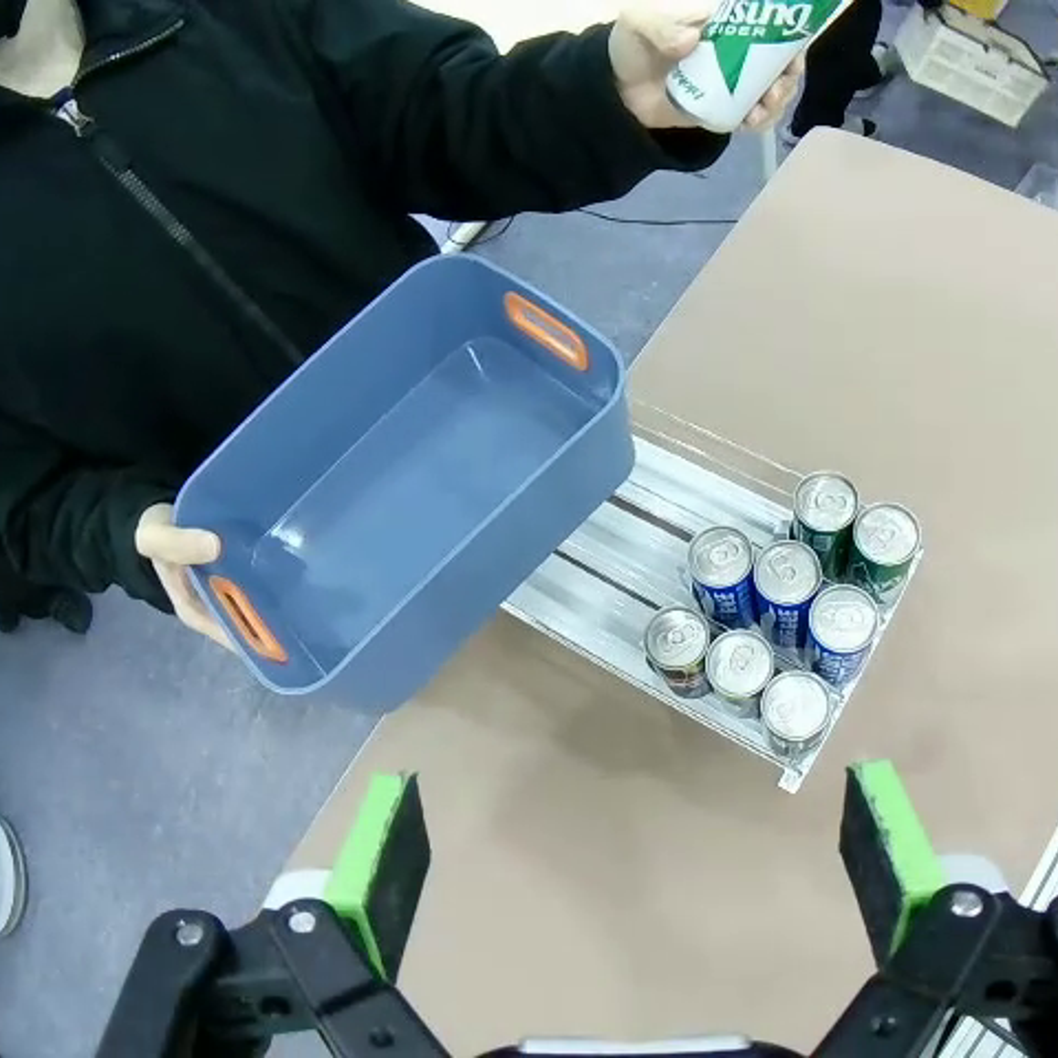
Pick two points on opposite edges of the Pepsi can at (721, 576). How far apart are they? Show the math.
True size ~ 4.3 cm
Endpoints: (693, 578), (750, 576)
Size in the image = sqrt((750 - 693)**2 + (578 - 576)**2) = 57 px
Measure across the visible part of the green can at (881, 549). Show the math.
True size ~ 4.9 cm
Endpoints: (854, 536), (911, 565)
Size in the image = sqrt((911 - 854)**2 + (565 - 536)**2) = 64 px
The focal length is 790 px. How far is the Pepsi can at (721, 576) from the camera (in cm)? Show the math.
Distance = focal length * true size / size in the image = 790 * 4.3 / 57 = 59.6 cm
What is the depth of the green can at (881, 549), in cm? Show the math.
Distance = focal length * true size / size in the image = 790 * 4.9 / 64 = 60.5 cm
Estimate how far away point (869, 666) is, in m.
0.685
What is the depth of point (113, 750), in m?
1.762
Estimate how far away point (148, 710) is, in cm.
179.3
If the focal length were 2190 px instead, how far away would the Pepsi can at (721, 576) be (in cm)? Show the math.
Distance = focal length * true size / size in the image = 2190 * 4.3 / 57 = 165.2 cm
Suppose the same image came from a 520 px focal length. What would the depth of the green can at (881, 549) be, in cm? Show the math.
Distance = focal length * true size / size in the image = 520 * 4.9 / 64 = 39.8 cm
